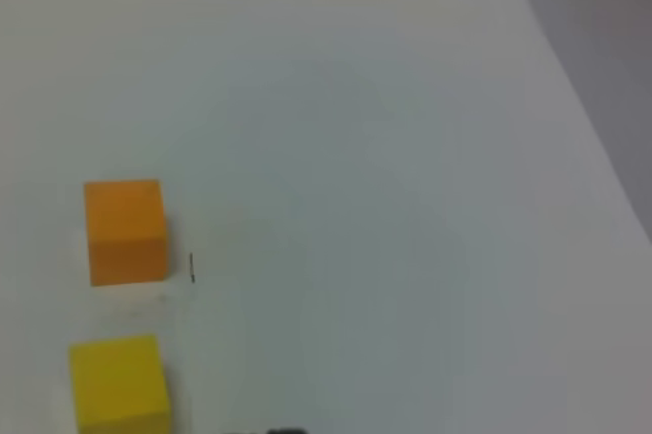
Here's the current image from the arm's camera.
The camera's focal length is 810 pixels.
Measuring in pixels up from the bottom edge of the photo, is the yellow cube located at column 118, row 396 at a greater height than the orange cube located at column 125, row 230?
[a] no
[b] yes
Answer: a
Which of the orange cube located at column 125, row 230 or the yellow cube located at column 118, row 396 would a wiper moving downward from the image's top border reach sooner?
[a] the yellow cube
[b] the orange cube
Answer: b
